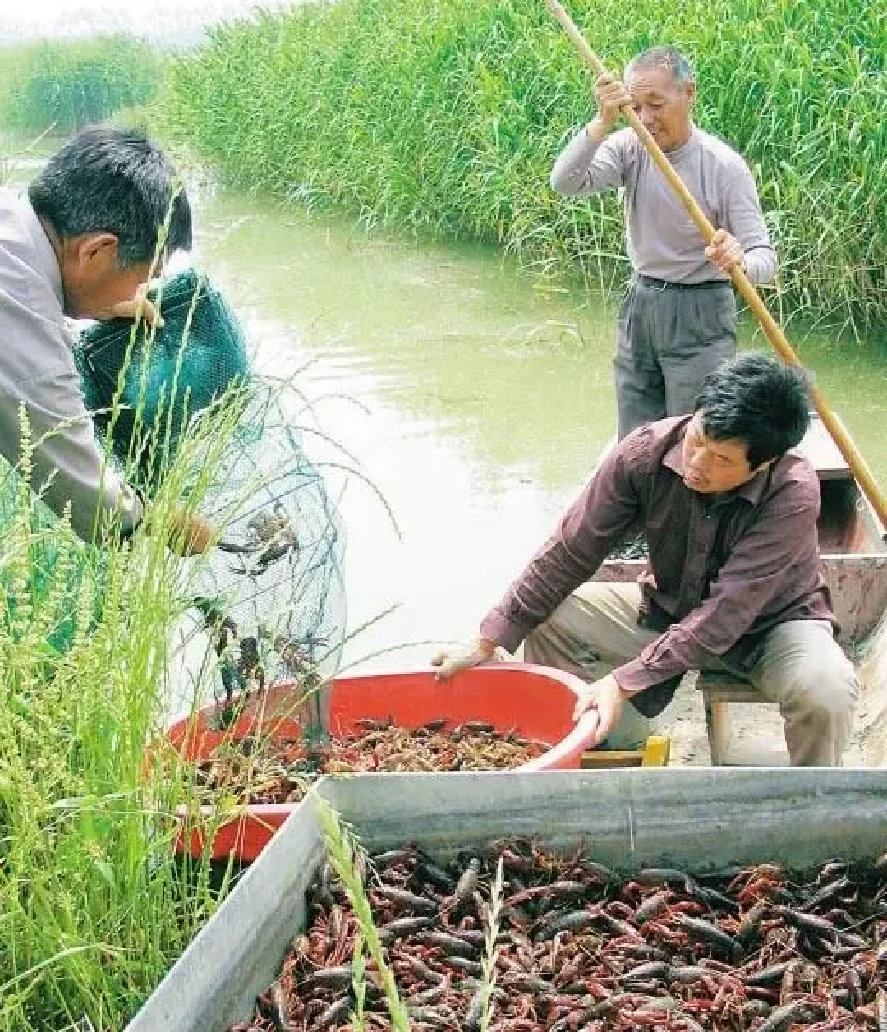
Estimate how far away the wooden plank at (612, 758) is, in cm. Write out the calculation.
Opposite edges: (580, 760), (642, 760)
Actual span ≈ 16.0 cm
Span in the image = 642 − 580 = 62 px
Focal length ≈ 1500 px
Distance = focal length × actual span / span in the image = 1500 × 16.0 / 62 = 387.1 cm
